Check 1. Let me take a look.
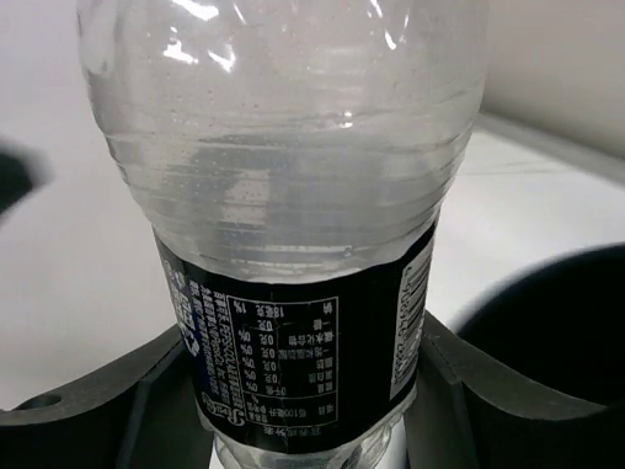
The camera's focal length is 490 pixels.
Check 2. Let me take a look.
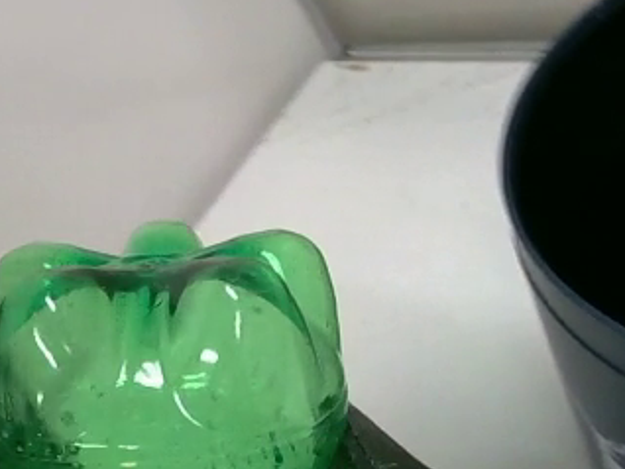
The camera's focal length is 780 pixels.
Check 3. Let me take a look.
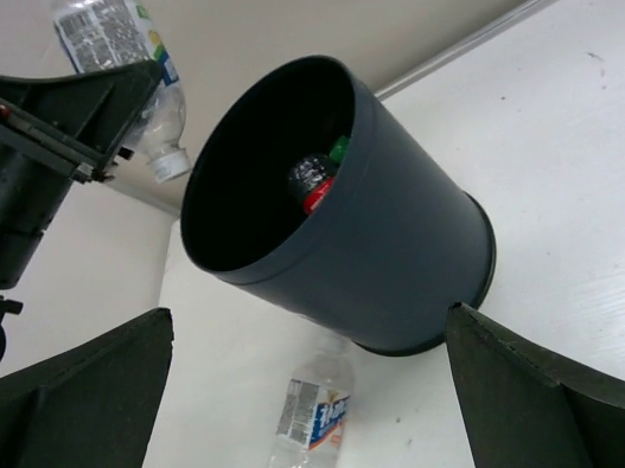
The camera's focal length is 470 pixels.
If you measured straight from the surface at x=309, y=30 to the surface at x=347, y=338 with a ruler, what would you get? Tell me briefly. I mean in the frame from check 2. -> Best guess: 0.438 meters.
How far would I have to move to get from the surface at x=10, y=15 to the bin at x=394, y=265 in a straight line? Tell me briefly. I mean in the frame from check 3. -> Around 0.718 meters, point to point.
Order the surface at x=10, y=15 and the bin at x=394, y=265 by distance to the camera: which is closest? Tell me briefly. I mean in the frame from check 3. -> The closer one is the bin at x=394, y=265.
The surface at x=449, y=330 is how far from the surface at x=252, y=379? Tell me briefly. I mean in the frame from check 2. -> 0.485 meters or so.
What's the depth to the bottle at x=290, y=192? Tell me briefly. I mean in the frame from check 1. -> I'd estimate 0.073 meters.
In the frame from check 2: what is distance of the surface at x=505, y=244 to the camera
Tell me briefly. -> The surface at x=505, y=244 sits about 0.612 meters away.
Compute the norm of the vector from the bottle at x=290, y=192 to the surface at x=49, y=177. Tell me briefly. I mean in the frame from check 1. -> About 0.601 meters.
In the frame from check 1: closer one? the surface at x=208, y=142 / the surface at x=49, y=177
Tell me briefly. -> The closer one is the surface at x=208, y=142.
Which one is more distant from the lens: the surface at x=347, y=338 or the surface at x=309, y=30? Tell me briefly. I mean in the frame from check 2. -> The surface at x=309, y=30 is more distant.
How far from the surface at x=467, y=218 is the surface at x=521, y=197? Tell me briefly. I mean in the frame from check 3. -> Around 0.091 meters.
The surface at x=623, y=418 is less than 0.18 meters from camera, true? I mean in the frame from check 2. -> no
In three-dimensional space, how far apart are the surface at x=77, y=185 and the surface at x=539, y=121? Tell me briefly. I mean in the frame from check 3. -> About 0.844 meters.
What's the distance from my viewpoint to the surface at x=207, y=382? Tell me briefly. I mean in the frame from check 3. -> The surface at x=207, y=382 sits about 0.750 meters away.
